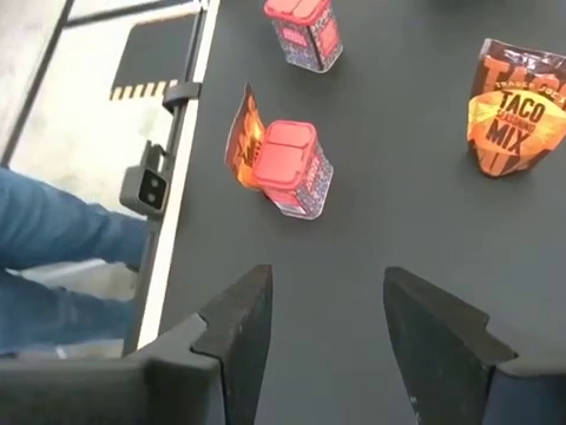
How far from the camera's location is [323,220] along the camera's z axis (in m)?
0.394

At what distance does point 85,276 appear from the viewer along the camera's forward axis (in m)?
1.379

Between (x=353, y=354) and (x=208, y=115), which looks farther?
(x=208, y=115)

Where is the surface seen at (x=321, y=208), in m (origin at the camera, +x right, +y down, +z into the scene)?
(0.040, -0.004, 0.394)

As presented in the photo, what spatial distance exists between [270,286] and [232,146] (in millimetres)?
234

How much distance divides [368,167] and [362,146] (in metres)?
0.025

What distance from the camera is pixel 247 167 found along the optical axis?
35.6 centimetres

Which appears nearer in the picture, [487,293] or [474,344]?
[474,344]

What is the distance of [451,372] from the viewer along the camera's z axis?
67 mm

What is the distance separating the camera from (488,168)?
1.138 ft

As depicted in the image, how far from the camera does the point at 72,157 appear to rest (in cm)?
166.3

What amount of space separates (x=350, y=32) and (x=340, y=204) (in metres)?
0.231

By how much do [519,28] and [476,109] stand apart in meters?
0.161

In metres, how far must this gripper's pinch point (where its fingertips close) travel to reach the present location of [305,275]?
0.273

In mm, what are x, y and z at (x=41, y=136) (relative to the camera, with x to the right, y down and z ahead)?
(-1111, -351, 1786)

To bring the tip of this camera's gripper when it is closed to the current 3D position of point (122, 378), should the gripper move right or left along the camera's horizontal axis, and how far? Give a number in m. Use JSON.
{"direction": "left", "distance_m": 0.029}

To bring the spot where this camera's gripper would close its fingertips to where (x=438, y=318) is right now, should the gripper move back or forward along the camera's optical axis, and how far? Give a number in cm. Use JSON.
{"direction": "back", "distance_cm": 3.8}

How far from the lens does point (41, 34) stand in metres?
2.115

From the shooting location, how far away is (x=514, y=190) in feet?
1.125

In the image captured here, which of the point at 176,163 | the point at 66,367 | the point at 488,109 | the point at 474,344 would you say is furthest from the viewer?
the point at 176,163

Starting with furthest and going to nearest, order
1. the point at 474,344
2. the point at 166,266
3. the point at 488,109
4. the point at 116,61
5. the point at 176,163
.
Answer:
the point at 116,61
the point at 176,163
the point at 166,266
the point at 488,109
the point at 474,344

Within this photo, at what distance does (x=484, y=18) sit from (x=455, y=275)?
0.971 feet

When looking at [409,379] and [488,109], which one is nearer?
[409,379]

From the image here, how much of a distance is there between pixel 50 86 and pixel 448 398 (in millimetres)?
2285

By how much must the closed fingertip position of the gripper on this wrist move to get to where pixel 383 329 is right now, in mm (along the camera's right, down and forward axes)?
(76, 86, 229)

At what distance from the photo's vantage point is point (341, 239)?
0.380 metres

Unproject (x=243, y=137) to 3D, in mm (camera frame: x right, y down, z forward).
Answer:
(-34, -66, 337)
